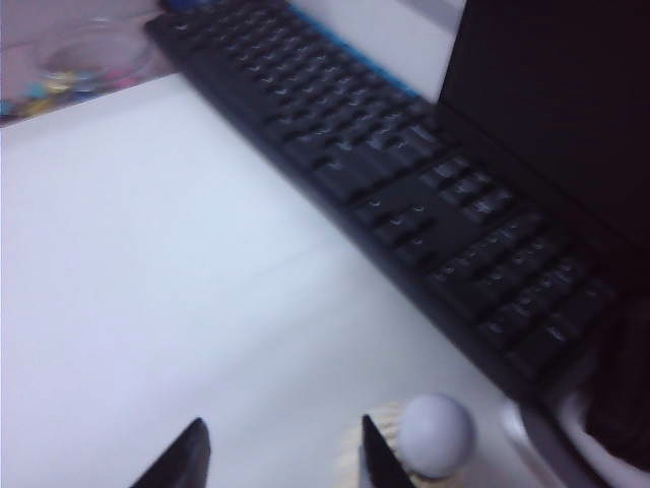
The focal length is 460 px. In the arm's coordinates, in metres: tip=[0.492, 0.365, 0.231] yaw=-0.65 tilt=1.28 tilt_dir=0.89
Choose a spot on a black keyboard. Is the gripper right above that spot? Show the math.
Black keyboard: at (509, 284)
Spot straight below the gripper: below the picture
Gap right in the picture ≈ 0.116 m
Gap up in the picture ≈ 0.122 m
Picture right, in the arm's axes = (cos(yaw), sin(yaw)) = (cos(-0.65), sin(-0.65)) = (0.796, -0.605)
Picture up, in the arm's axes = (-sin(yaw), cos(yaw)) = (0.605, 0.796)
Move = gap right * picture right + gap up * picture up = 0.116 * (0.796, -0.605) + 0.122 * (0.605, 0.796) = (0.166, 0.027) m
Goal = tip + move = (0.492, 0.365) + (0.166, 0.027) = (0.658, 0.392) m
Distance to move = sqrt(0.166^2 + 0.027^2) = 0.168 m
Lined up (within 0.02 m)? 0.168 >= 0.02, so no
